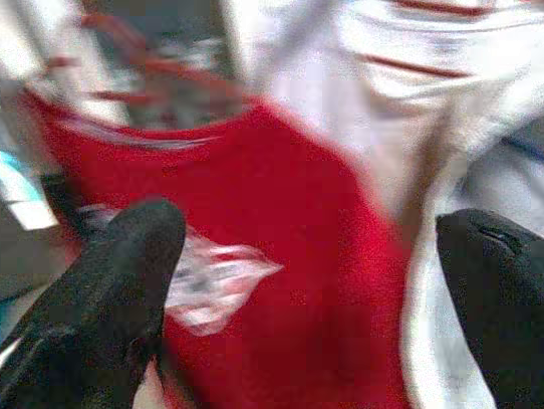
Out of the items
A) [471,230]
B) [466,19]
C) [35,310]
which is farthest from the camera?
[466,19]

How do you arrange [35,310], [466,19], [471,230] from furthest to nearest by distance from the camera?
[466,19]
[471,230]
[35,310]

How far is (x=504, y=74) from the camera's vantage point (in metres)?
0.349

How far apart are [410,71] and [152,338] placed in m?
0.376

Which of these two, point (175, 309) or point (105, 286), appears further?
point (175, 309)

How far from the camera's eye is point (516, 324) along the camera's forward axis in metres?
0.071

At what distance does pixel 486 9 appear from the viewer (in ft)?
1.112

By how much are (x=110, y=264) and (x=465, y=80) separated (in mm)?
384

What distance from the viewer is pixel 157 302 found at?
0.267 ft

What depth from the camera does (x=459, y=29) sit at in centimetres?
35.1

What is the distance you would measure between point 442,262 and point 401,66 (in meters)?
0.331

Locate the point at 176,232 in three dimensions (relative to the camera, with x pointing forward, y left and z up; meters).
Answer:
(0.095, 0.022, -0.006)

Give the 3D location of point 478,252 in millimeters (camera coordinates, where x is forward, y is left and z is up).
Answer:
(83, -42, -10)

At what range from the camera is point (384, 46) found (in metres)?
0.382

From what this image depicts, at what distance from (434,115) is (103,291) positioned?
0.394 meters

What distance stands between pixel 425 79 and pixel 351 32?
0.275ft

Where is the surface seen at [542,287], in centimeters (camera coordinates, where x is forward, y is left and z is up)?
(6.7, -4.5, -1.4)

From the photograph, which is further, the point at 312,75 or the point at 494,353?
the point at 312,75

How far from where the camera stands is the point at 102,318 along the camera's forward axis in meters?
0.064

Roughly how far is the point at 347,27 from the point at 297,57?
0.209 ft

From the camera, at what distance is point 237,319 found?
425 mm

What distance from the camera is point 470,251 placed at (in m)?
0.086

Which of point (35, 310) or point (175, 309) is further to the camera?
point (175, 309)
